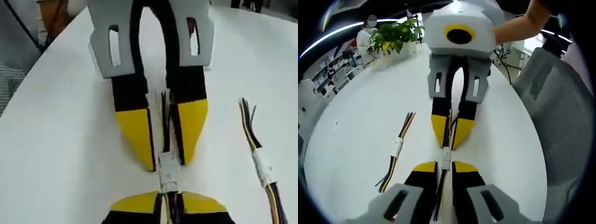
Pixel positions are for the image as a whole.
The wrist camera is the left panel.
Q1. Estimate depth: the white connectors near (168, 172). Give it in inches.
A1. 5.4in from the camera.

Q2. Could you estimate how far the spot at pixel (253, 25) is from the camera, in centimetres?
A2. It's roughly 38.3cm from the lens.

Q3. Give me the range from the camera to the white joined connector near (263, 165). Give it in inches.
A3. Looks like 5.1in.

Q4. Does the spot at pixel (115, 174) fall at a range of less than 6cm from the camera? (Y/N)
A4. N

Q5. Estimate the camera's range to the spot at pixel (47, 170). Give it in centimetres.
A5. 13.7cm, roughly.

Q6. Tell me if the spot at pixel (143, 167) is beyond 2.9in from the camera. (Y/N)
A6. Y

